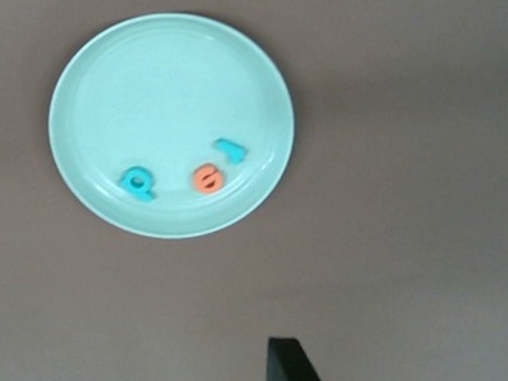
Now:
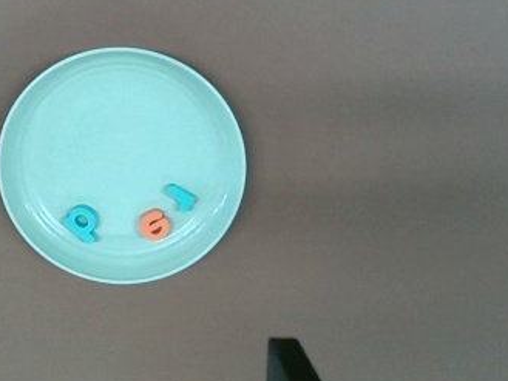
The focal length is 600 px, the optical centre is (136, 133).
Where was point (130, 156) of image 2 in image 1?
[177, 116]
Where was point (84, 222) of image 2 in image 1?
[139, 183]
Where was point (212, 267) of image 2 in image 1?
[268, 213]
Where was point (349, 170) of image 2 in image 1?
[401, 108]
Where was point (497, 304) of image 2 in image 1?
out of view
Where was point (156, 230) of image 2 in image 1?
[210, 184]
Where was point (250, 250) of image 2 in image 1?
[305, 194]
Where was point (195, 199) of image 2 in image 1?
[245, 151]
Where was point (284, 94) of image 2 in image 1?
[328, 39]
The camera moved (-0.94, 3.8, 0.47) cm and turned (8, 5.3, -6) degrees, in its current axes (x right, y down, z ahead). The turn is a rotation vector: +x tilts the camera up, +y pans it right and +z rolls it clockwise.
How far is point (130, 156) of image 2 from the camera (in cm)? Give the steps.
Match in image 1: (177, 116)
Lens distortion: small
With the camera's turn undone = (177, 116) rotated by (-8, -5.3, 6) degrees = (119, 201)
Parallax in y = 201 − 156 = 45 px
Pixels from centre = 201 − 133 = 68 px
Depth = (focal length × move down − pixels from centre × move ahead) ÷ parallax = (600 × 3.8 − 68 × 0.47) ÷ 45 = (2280 − 31.96) ÷ 45 = 2248.04 ÷ 45 = 50.0 cm
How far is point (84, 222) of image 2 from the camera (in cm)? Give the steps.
Match in image 1: (139, 183)
Lens distortion: small
With the camera's turn undone = (139, 183) rotated by (-8, -5.3, 6) degrees = (73, 266)
Parallax in y = 266 − 222 = 44 px
Pixels from centre = 266 − 133 = 133 px
Depth = (focal length × move down − pixels from centre × move ahead) ÷ parallax = (600 × 3.8 − 133 × 0.47) ÷ 44 = (2280 − 62.51) ÷ 44 = 2217.49 ÷ 44 = 50.4 cm
